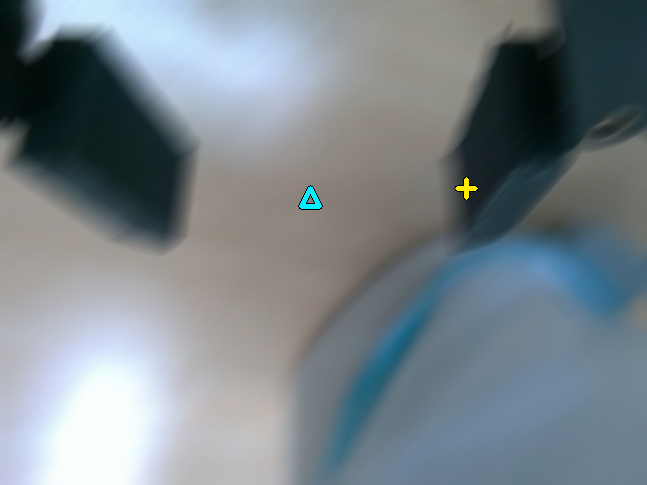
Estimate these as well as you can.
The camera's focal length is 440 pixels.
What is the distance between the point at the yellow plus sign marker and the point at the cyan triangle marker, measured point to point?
Looks like 11.4 centimeters.

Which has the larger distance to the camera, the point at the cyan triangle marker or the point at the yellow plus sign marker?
The point at the cyan triangle marker is the more distant one.

